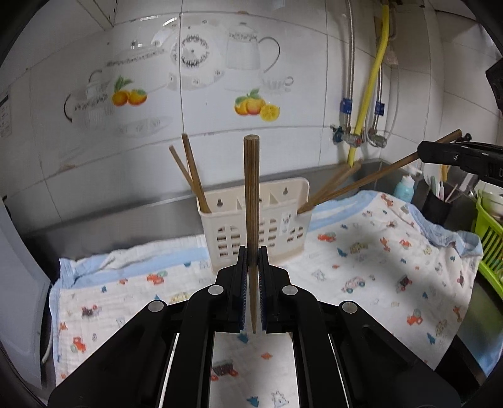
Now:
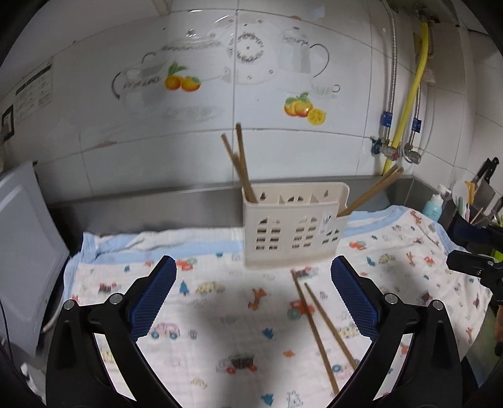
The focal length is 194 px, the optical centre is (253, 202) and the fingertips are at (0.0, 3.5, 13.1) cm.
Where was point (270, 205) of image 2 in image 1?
[225, 213]
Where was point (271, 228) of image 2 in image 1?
[230, 235]
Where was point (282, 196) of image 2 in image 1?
[239, 201]
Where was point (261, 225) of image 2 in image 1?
[220, 233]
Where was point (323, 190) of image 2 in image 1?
[282, 188]
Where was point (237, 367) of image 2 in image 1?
[219, 374]
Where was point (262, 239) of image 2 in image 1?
[223, 246]
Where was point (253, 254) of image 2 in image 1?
[218, 260]
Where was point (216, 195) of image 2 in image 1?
[178, 205]
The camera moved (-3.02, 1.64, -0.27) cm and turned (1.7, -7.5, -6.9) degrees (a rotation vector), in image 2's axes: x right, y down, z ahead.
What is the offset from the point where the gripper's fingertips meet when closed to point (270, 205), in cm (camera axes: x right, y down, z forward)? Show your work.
In image 1: (225, 213)
Lens distortion: small
Without the rotation = (225, 213) rotated by (-1.7, 7.5, 6.9) degrees = (249, 217)
Disparity in x = 249 - 270 = -21 px
Pixels from centre = 249 - 253 = -4 px
Depth = (focal length * move right - pixels from centre * move ahead) / disparity = (194 * (-3.02) - (-4) * (-0.27)) / (-21) = (-585.88 - 1.08) / (-21) = -586.96 / (-21) = 28.0 cm
Right of the camera = (x - centre x) * depth / focal length = (270 - 253) * 28.0 / 194 = 2.5 cm
Down from the camera = (y - centre y) * depth / focal length = (205 - 202) * 28.0 / 194 = 0.4 cm
Offset = (right, down, depth) - fingertips = (2.5, 0.4, 28.0) - (0.0, 3.5, 13.1) = (2.5, -3.1, 14.9) cm
Between the fingers? no
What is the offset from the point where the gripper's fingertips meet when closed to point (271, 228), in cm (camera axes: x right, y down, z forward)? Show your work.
In image 1: (230, 235)
Lens distortion: small
Without the rotation = (230, 235) rotated by (-1.7, 7.5, 6.9) degrees = (251, 239)
Disparity in x = 251 - 271 = -20 px
Pixels from centre = 251 - 253 = -2 px
Depth = (focal length * move right - pixels from centre * move ahead) / disparity = (194 * (-3.02) - (-2) * (-0.27)) / (-20) = (-585.88 - 0.54) / (-20) = -586.42 / (-20) = 29.3 cm
Right of the camera = (x - centre x) * depth / focal length = (271 - 253) * 29.3 / 194 = 2.7 cm
Down from the camera = (y - centre y) * depth / focal length = (228 - 202) * 29.3 / 194 = 3.9 cm
Offset = (right, down, depth) - fingertips = (2.7, 3.9, 29.3) - (0.0, 3.5, 13.1) = (2.7, 0.4, 16.2) cm
Between the fingers? no
